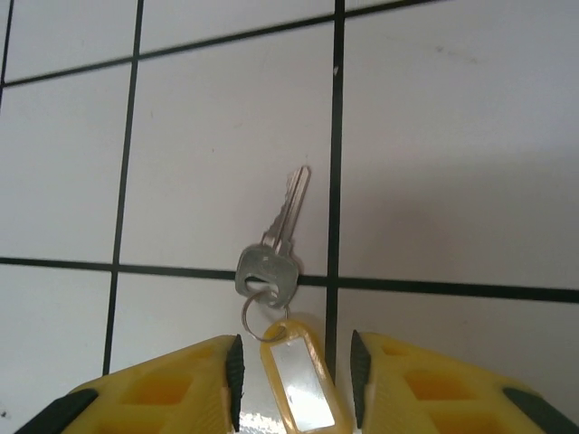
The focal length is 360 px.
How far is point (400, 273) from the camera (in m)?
0.117
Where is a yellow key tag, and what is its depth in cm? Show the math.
Location: (310, 406)
Opposite edges: (274, 394), (327, 371)
Size in pixels = √((327 − 274)² + (394 − 371)²) = 58 px
Physical size ≈ 2.1 cm
Depth = focal length × physical size / size in pixels = 360 × 2.1 / 58 = 13.0 cm
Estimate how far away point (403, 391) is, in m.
0.062
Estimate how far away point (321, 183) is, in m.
0.130
